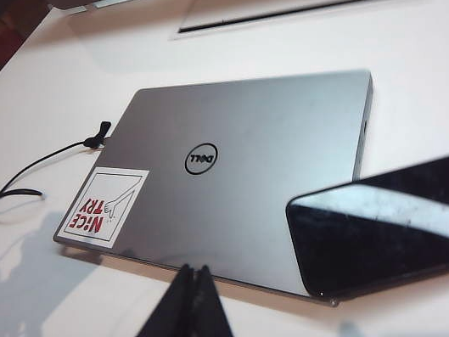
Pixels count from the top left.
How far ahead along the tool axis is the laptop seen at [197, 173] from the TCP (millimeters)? 257 mm
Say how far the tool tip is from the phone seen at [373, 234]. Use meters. 0.217 m
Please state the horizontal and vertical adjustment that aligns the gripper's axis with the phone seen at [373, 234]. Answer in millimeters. Right by 107 mm, down by 127 mm
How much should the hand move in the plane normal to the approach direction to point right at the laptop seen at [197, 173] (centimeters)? Left by 3.4 cm, down by 16.6 cm
